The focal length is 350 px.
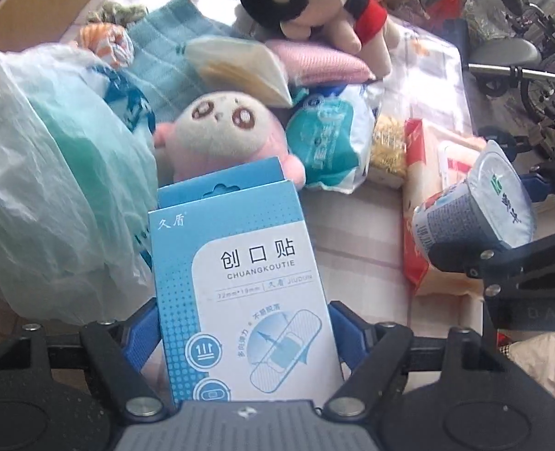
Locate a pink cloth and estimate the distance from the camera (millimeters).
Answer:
(317, 59), 295 millimeters

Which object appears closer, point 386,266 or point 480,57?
point 386,266

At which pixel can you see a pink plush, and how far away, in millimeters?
(220, 133), 233 millimeters

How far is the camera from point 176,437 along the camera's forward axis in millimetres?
50

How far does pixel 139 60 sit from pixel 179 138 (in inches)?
6.03

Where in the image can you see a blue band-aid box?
[238,276]

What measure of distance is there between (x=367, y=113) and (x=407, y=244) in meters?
0.13

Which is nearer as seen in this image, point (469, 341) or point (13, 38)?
point (469, 341)

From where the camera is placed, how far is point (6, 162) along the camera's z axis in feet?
0.43

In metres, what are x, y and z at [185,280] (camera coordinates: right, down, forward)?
(-0.033, 0.020, 0.120)

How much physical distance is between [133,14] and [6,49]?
0.16m

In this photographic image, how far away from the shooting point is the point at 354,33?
0.35 m

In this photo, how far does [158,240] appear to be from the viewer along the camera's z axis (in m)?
0.13

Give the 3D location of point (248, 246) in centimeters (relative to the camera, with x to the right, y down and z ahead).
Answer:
(-1.0, 0.8, 12.3)

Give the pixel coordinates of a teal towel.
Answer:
[169, 32]

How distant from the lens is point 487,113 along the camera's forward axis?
1.18 meters

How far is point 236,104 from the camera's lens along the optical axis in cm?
24.5

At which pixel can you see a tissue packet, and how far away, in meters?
[238, 64], 0.259 meters

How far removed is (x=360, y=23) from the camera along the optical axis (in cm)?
34.7

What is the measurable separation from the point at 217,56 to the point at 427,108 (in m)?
0.31

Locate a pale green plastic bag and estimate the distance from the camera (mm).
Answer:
(26,170), 136 mm

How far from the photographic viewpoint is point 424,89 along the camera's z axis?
1.432 feet

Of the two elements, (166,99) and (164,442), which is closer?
(164,442)
